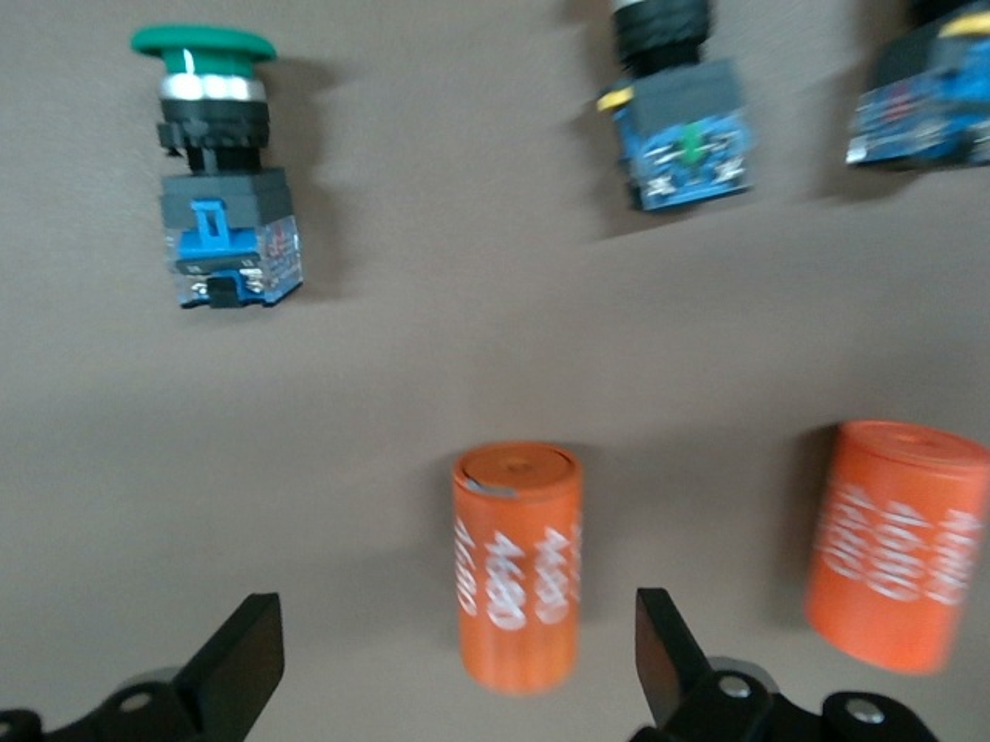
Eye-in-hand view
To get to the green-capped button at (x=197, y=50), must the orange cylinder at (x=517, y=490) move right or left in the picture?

Left.

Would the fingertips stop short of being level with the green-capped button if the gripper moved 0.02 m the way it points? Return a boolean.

False

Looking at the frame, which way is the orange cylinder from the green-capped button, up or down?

Down.

